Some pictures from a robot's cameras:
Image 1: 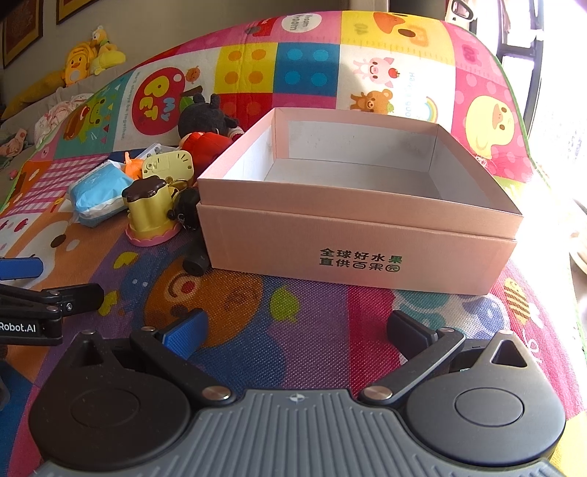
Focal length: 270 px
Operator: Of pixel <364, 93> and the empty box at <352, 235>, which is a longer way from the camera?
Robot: pixel <364, 93>
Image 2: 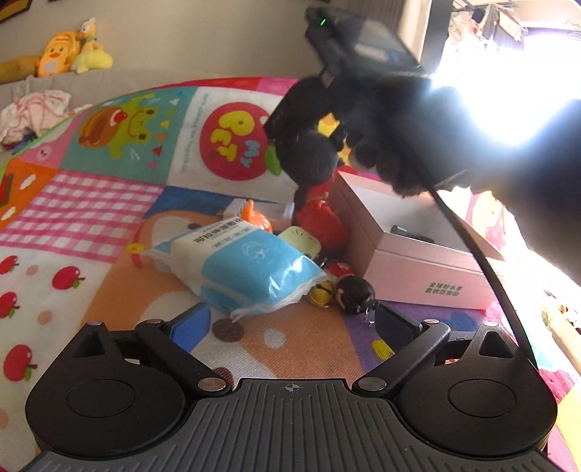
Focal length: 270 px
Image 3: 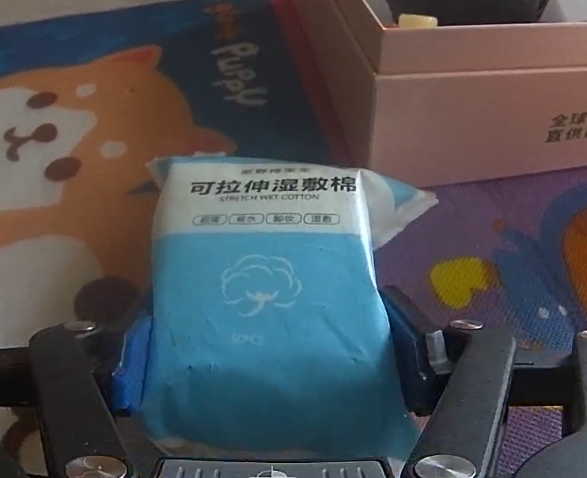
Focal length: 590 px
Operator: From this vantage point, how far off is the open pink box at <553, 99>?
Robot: 8.0 in
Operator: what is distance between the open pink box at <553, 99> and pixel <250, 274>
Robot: 5.6 in
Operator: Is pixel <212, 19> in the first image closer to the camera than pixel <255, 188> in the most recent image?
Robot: no
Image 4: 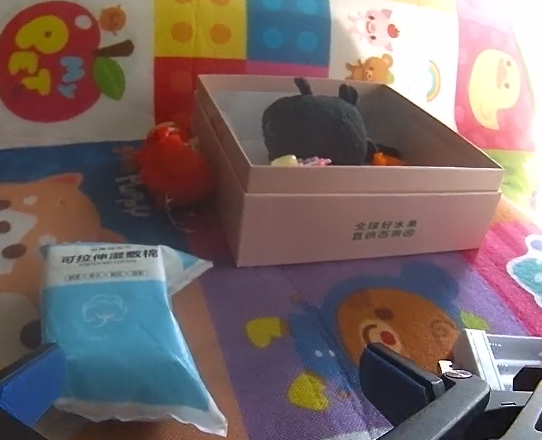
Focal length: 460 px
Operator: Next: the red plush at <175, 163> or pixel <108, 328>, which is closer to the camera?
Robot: pixel <108, 328>
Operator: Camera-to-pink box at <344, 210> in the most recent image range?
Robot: 10.8 in
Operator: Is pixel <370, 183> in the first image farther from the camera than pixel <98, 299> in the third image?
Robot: yes
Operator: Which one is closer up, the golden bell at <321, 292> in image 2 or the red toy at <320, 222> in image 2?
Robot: the golden bell
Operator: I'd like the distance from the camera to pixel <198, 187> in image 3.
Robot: 6.0 in
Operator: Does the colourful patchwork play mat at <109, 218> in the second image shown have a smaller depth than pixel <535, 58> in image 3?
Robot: no
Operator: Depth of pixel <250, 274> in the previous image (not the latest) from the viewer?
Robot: 5.3 in
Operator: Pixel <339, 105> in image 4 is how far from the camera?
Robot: 14.6 in
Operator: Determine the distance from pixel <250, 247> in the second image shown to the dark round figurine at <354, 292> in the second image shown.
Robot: 3.5 in
